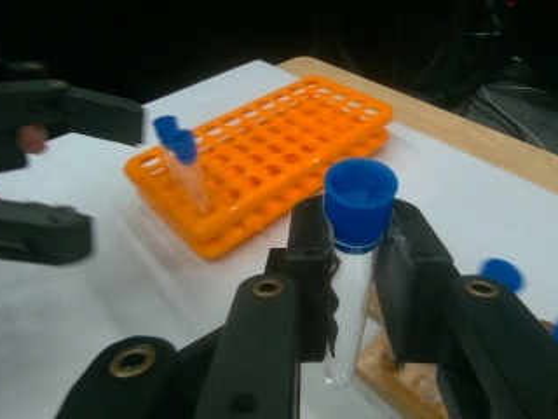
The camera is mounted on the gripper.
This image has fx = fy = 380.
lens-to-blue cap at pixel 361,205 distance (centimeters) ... 7.9
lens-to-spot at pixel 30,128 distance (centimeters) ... 21.2
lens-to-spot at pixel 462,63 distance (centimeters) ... 153.3
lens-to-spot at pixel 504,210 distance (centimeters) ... 32.8
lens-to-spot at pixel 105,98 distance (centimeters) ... 22.0
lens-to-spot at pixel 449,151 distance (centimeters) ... 39.8
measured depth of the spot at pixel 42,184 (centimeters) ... 41.8
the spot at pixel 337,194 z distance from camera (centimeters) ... 8.0
